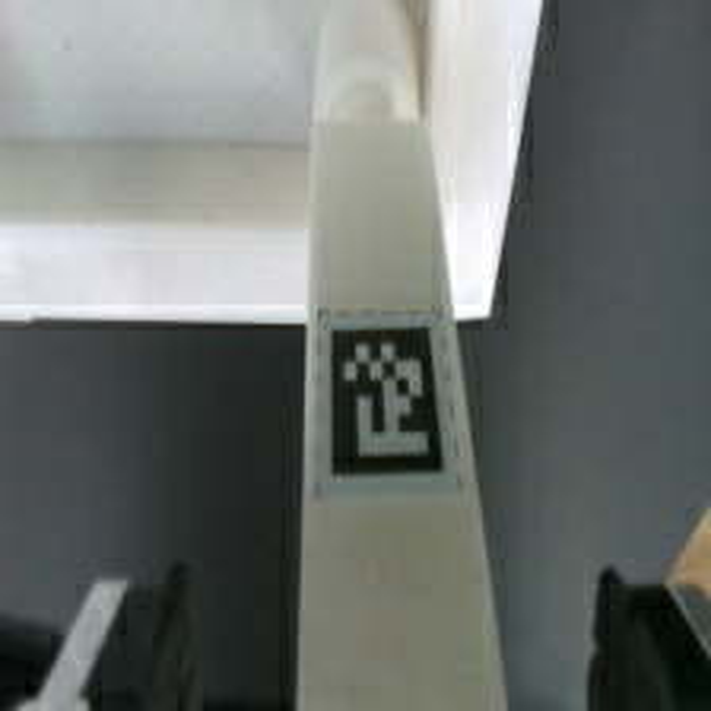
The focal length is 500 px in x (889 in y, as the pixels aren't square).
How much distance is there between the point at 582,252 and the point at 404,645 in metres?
0.17

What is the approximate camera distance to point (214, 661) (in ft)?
1.32

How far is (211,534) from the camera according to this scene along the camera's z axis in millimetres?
316

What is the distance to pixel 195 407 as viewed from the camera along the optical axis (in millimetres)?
259

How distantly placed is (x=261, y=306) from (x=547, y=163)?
112 mm

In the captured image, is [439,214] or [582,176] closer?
[439,214]

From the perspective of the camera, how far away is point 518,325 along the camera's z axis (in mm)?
230

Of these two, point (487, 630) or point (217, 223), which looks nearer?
point (487, 630)

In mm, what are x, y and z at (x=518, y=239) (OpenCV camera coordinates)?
(66, -26, 208)

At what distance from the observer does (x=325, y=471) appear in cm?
9.2

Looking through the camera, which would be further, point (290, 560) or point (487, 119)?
point (290, 560)

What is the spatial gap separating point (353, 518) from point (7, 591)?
1.228 feet

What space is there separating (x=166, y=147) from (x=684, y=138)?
0.626 ft

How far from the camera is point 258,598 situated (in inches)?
13.95

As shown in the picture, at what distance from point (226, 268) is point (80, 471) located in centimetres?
16.6

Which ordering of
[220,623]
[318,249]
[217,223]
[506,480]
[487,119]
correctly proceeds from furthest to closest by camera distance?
[220,623], [506,480], [217,223], [487,119], [318,249]

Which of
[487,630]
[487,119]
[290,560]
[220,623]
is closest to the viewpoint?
[487,630]

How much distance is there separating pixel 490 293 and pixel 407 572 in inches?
4.32

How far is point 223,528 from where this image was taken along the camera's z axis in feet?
1.02

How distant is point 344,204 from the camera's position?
120mm

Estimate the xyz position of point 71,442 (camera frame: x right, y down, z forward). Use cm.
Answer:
(-15.7, 2.8, 27.4)

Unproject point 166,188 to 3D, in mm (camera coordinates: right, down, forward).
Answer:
(-68, -32, 177)

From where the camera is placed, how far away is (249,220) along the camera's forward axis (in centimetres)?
17.1
